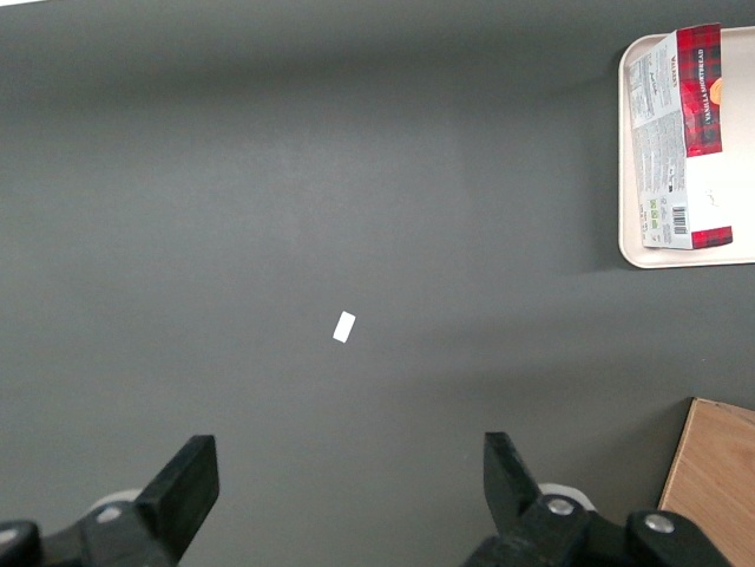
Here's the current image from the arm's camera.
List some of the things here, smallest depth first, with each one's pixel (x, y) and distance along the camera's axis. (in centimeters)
- red plaid food box: [675, 86]; 43.5 cm
- small white paper piece: [346, 323]; 56.9 cm

